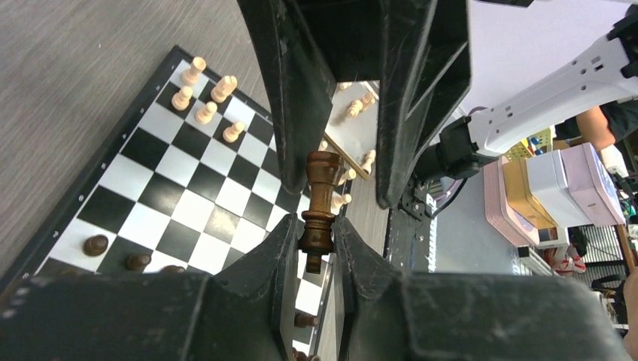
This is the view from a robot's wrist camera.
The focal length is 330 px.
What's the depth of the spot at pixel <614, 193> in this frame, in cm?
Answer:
69.8
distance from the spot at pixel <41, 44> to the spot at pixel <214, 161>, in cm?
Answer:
17.5
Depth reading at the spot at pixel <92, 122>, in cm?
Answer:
29.0
